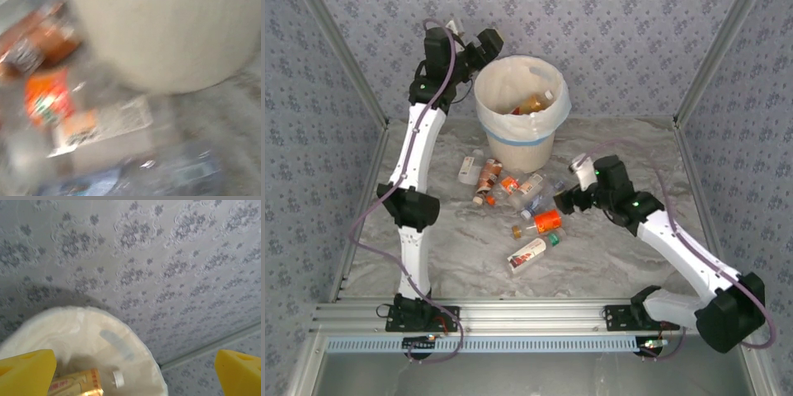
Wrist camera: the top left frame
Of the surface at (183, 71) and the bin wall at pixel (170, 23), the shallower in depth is the bin wall at pixel (170, 23).
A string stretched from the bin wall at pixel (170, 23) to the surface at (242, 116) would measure 139 mm.
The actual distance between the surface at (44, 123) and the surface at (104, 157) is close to 67 mm.
